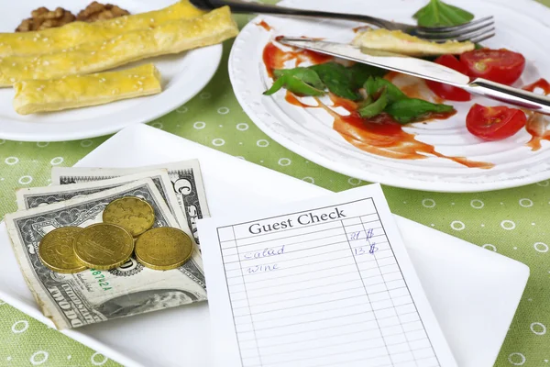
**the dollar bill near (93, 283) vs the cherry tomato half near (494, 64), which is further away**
My answer is the cherry tomato half.

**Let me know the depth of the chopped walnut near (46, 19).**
Depth: 524 mm.

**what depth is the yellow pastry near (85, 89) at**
Close to 455 mm.

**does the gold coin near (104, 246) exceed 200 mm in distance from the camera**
yes

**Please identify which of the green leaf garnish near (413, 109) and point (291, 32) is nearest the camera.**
I'd say the green leaf garnish near (413, 109).

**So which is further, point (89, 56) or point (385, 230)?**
Point (89, 56) is the farther one.

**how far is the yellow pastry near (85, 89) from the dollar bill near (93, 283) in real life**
My estimate is 145 mm.

